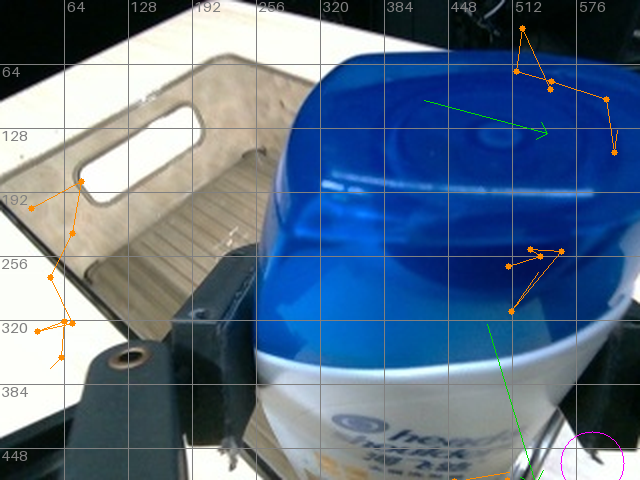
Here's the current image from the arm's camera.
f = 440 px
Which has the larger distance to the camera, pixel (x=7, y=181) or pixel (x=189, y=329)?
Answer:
Pixel (x=7, y=181)
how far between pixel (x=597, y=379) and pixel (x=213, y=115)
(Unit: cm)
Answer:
About 28.0 cm
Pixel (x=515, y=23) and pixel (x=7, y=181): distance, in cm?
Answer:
About 150.8 cm
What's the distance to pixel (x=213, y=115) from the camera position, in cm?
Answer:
About 29.9 cm
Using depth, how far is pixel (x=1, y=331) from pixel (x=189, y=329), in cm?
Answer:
About 25.7 cm
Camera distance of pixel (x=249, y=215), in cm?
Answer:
About 29.1 cm
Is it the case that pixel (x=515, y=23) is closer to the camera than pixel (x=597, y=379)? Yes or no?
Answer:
No
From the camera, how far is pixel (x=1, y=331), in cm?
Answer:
About 26.4 cm
